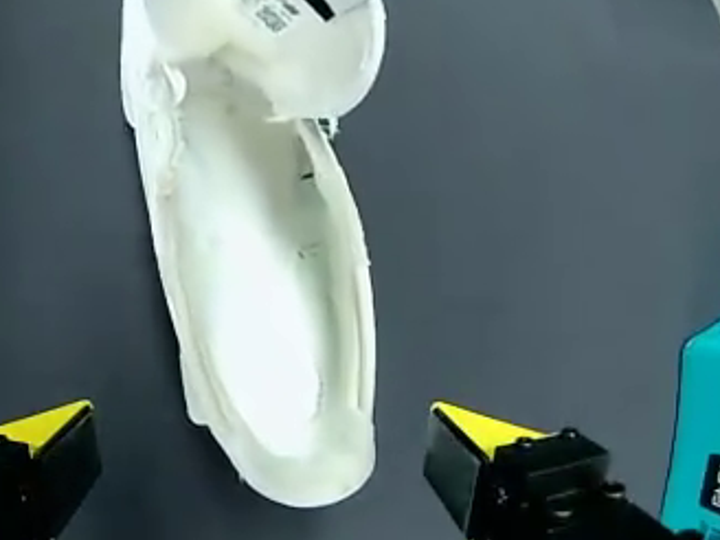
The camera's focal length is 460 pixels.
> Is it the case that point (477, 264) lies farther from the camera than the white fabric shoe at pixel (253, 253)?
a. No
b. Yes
b
